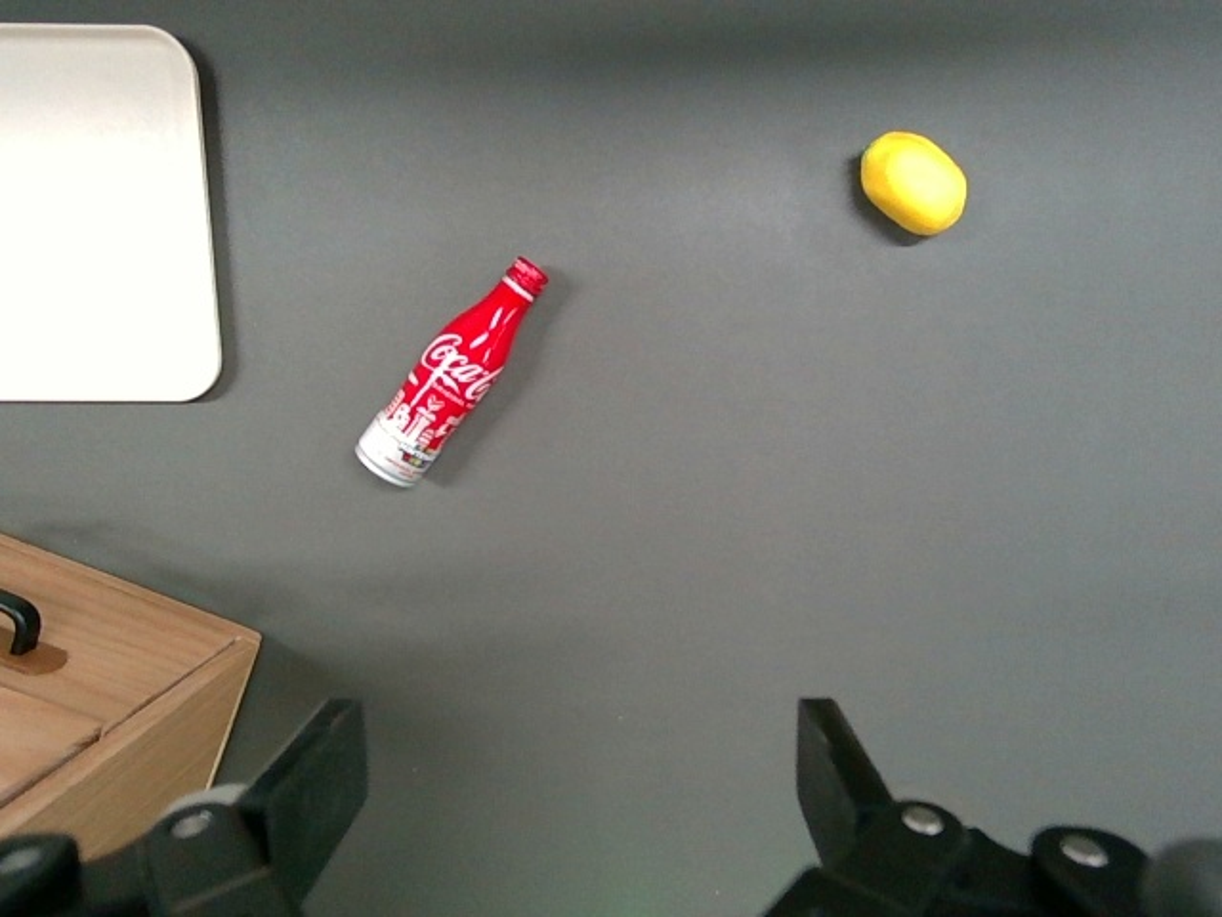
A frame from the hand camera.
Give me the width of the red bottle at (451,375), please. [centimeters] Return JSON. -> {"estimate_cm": 5.4}
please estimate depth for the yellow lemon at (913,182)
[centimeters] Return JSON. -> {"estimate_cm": 52.4}
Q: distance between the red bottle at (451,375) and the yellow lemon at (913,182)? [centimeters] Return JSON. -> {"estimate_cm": 36.0}
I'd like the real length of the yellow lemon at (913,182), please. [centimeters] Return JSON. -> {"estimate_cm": 8.6}
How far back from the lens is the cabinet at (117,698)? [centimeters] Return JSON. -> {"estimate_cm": 47.0}
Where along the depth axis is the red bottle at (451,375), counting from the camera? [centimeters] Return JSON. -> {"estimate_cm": 53.6}
